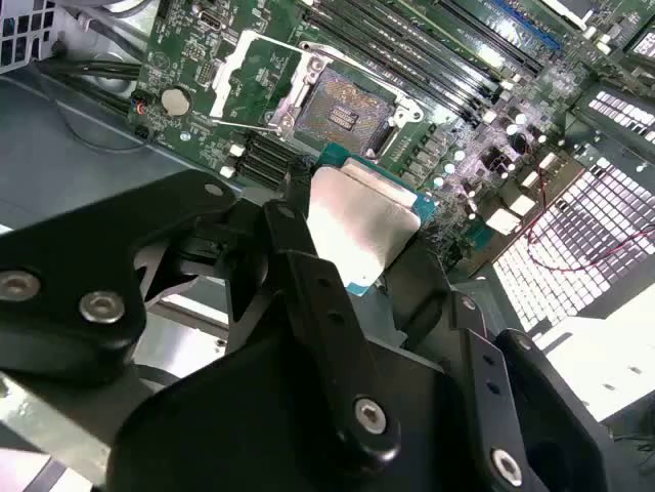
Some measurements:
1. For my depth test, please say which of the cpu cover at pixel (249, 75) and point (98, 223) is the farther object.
cpu cover at pixel (249, 75)
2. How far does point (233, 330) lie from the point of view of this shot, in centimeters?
10.3
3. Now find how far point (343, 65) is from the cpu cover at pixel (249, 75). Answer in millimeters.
67
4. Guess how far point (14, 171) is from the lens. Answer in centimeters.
23.3
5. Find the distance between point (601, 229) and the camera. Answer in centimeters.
25.7
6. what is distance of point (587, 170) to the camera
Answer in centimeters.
28.7
